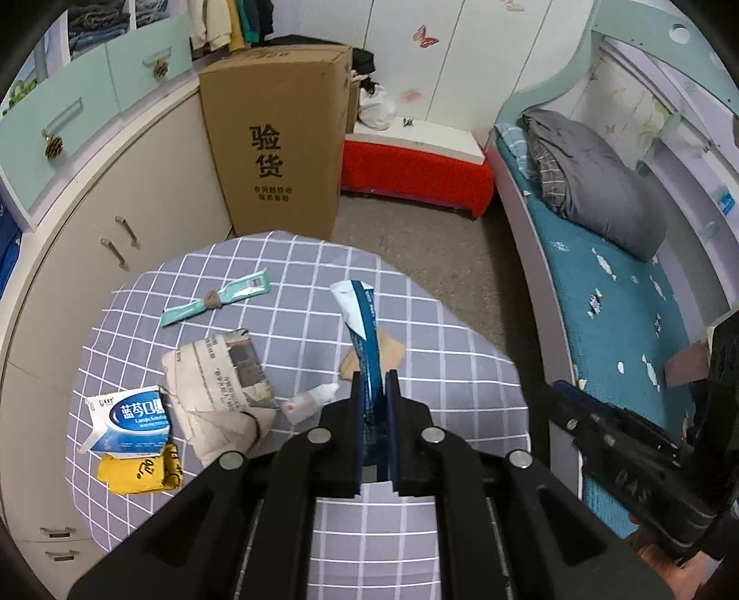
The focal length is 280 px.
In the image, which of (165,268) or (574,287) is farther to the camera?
(574,287)

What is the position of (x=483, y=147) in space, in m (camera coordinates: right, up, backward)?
(0.646, 0.931, -1.365)

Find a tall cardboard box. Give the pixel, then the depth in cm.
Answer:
(277, 139), 74.9 cm

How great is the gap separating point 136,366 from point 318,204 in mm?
898

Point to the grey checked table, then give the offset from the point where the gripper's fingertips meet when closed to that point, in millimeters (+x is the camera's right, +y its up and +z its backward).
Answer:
(439,333), offset (78, 7, -189)

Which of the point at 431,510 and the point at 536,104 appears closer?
the point at 431,510

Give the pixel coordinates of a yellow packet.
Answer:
[139, 473]

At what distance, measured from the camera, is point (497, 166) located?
1224mm

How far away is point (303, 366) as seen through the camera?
28.2 cm

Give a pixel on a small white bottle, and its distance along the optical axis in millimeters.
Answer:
(310, 402), 253 millimeters

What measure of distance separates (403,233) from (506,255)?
0.56 m

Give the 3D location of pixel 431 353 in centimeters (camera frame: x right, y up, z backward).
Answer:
(6.5, -4.9, -30.6)

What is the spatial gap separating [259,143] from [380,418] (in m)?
0.95

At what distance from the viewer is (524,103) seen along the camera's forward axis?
1036 millimetres

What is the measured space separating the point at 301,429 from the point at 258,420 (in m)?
0.05

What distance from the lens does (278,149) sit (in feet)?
2.58

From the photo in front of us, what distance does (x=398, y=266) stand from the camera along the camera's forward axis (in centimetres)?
123.7

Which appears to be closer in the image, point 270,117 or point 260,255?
point 260,255

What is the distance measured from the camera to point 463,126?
126.9 cm

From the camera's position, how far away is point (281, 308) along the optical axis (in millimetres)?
309

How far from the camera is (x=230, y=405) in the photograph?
239 millimetres

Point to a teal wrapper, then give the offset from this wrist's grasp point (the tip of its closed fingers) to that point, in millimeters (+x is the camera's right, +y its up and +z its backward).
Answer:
(244, 287), offset (-148, 59, -176)

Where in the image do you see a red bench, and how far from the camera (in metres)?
(416,176), 1.229 metres
